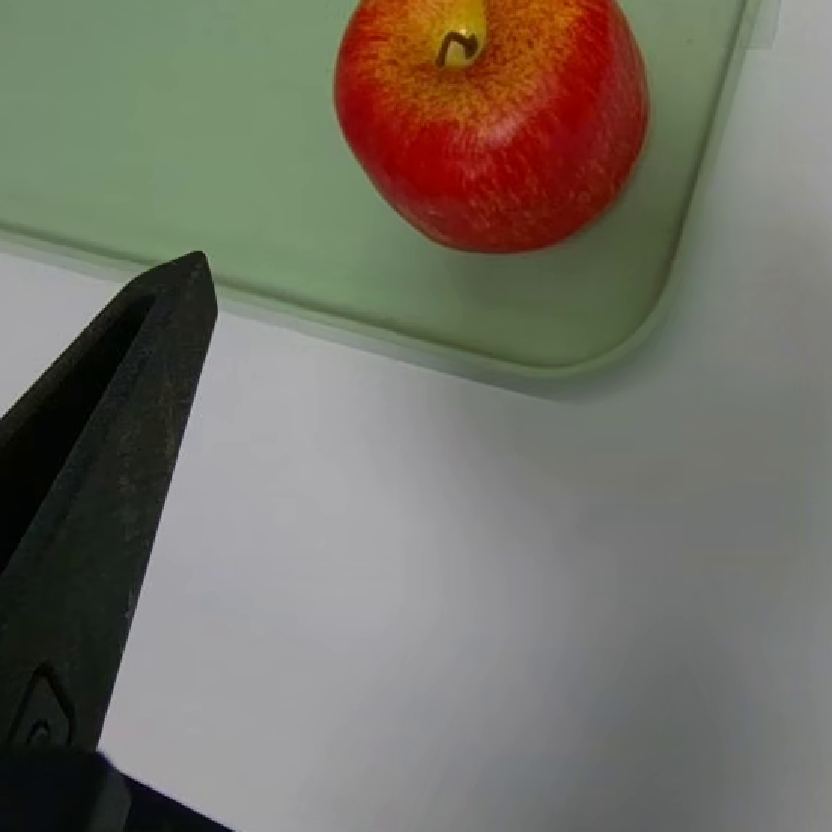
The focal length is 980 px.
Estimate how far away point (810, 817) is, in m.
0.226
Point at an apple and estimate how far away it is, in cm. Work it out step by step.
Location: (494, 100)
Opposite edges: (363, 167), (623, 16)
Span in pixels = √((623 − 363)² + (167 − 16)²) = 301 px
True span ≈ 7.1 cm
Depth = focal length × true span ÷ span in pixels = 980 × 7.1 ÷ 301 = 23.1 cm
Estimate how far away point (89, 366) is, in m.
0.096
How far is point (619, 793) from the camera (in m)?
0.241
